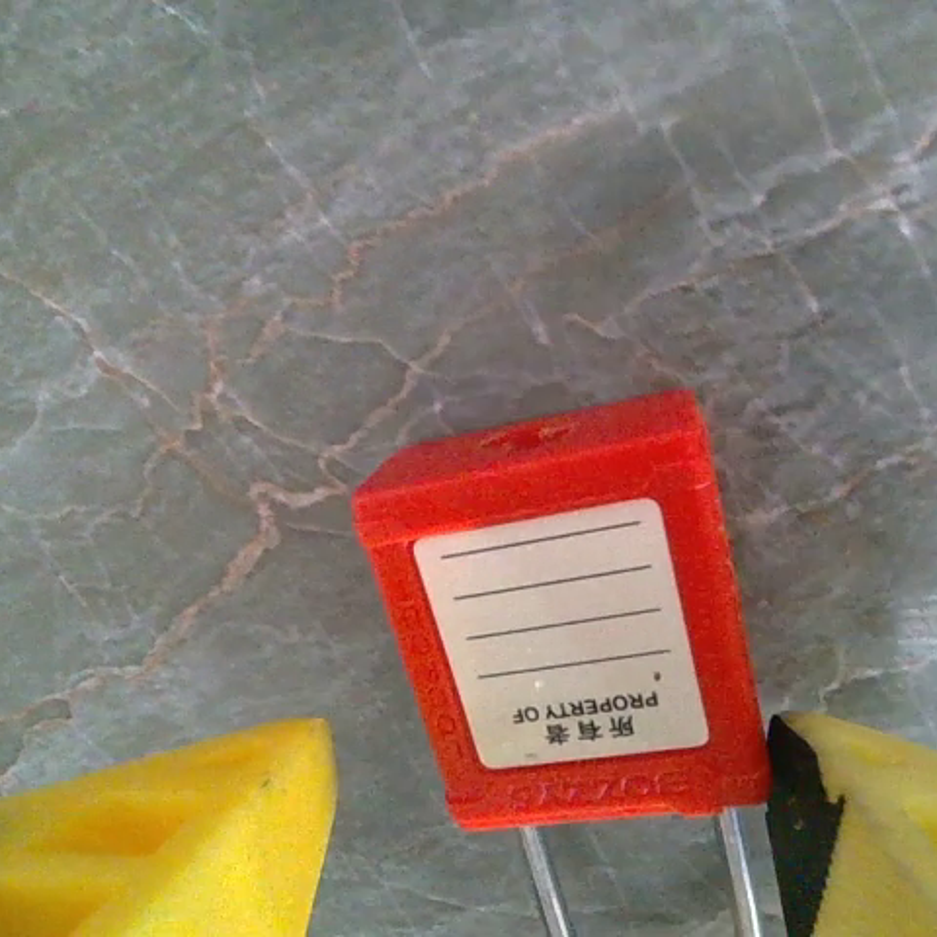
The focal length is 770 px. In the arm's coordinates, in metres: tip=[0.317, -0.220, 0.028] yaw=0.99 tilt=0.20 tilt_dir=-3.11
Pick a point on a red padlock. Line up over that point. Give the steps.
Red padlock: pixel (565, 635)
Going straight down, the gripper lands at: (538, 754)
Error right in the picture ≈ 0.004 m
Error up in the picture ≈ 0.019 m
Picture right, in the arm's axes = (cos(yaw), sin(yaw)) = (cos(0.99), sin(0.99)) = (0.549, 0.836)
Picture up, in the arm's axes = (-sin(yaw), cos(yaw)) = (-0.836, 0.549)
Move = error right × picture right + error up × picture up = 0.004 × (0.549, 0.836) + 0.019 × (-0.836, 0.549) = (-0.014, 0.014) m
New position = tip + move = (0.317, -0.220) + (-0.014, 0.014) = (0.303, -0.206) m
Length of the move = √((-0.014)² + 0.014²) = 0.01980 m
Lined up already (within 0.02 m)? 0.01980 < 0.02, so yes
